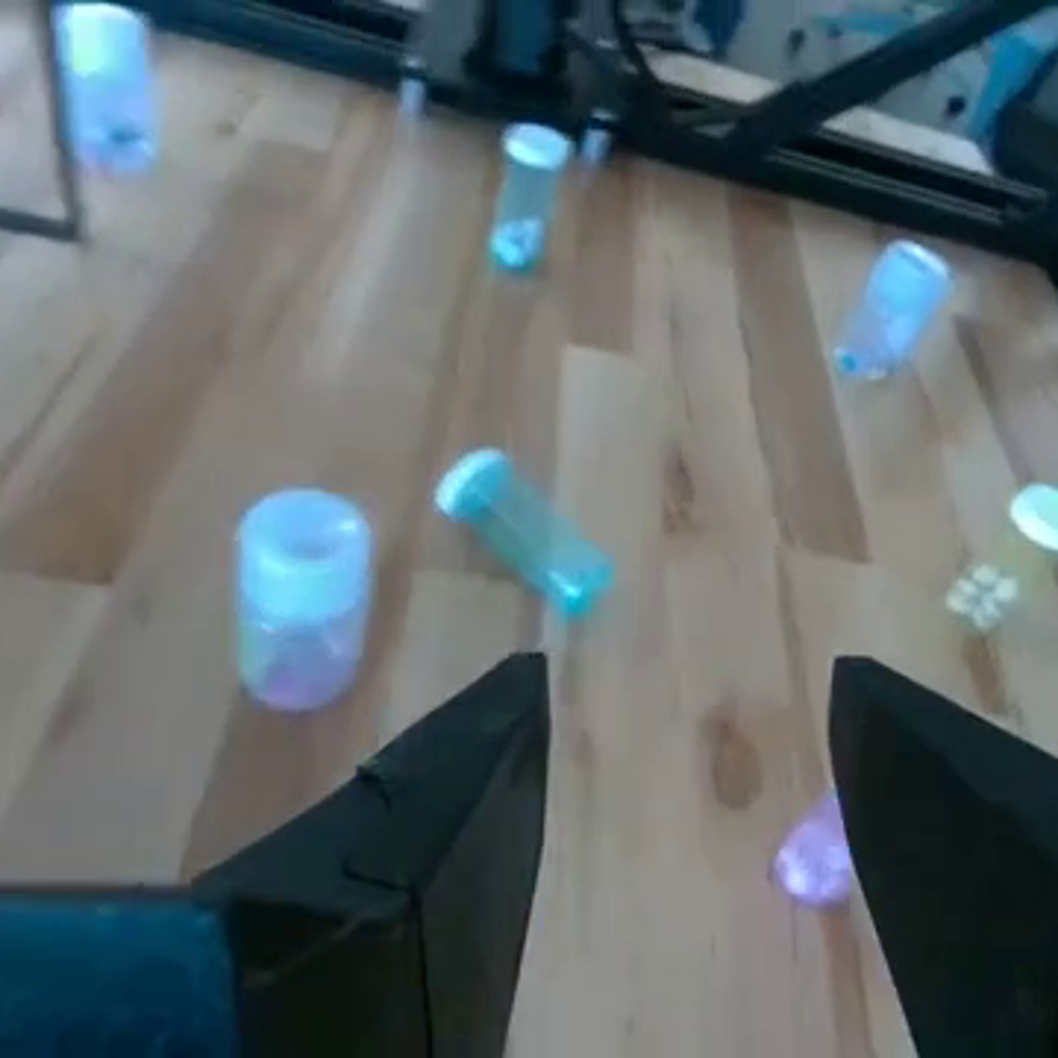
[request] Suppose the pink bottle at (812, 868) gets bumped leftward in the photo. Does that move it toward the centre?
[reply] Yes
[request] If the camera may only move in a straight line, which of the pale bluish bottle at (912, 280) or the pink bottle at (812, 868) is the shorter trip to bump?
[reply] The pink bottle
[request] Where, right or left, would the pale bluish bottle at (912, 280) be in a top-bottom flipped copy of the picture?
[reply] Right
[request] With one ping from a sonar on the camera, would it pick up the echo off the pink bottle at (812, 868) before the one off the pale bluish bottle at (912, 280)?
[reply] Yes
